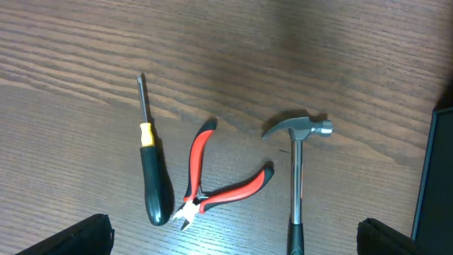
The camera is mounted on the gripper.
[request] What left-right shift would put the TCP in line with the screwdriver? Report lengths in inches. Roughly is fine. Number only. Positive means left.
[reply] 3
[request] Fingertips: closer than 12 in to the hammer?
[reply] Yes.
[request] How far away along the pointing direction is the screwdriver from the gripper fingertips? Report lengths in inches. Roughly is fine. Number only.
[reply] 4
